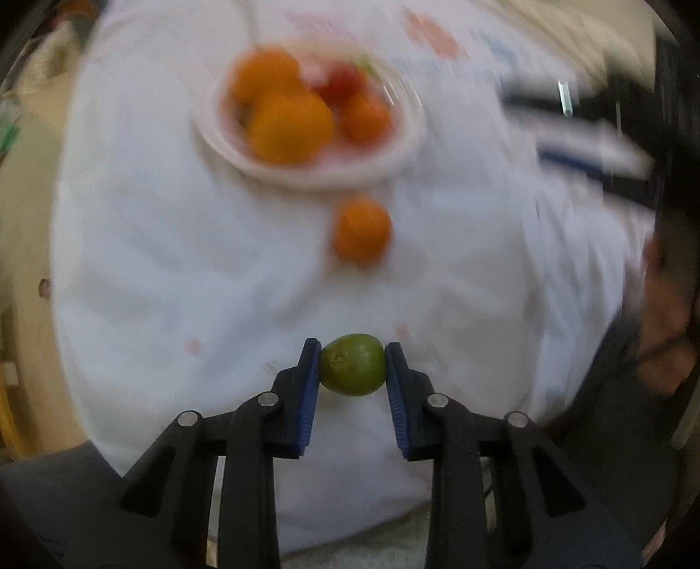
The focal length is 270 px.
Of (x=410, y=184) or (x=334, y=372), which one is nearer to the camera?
(x=334, y=372)

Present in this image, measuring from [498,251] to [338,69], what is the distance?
197 millimetres

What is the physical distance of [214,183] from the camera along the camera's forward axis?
16.7 cm

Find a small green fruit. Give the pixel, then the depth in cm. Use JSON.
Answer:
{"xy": [353, 364], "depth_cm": 10.9}

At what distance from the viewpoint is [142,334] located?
12.9 cm

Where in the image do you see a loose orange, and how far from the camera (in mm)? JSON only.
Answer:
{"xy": [362, 230], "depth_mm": 160}

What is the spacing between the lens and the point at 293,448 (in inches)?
2.53

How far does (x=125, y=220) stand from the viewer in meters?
0.134

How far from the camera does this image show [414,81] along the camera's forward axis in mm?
232

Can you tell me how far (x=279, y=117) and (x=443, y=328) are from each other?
17.7 centimetres

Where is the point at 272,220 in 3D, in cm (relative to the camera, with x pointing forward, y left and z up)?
(17.6, 5.4, 4.1)

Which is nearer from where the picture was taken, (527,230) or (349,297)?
(349,297)

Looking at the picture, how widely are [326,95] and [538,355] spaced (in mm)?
281

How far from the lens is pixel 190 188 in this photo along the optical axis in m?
0.161

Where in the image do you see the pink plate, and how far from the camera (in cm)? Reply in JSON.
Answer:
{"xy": [306, 180], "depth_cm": 16.7}

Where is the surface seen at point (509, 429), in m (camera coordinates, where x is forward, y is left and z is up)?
(0.060, -0.046, -0.043)

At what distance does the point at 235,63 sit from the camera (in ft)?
0.576

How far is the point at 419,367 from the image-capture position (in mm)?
163

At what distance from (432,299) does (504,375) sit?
81mm

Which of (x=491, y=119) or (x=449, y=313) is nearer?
(x=449, y=313)
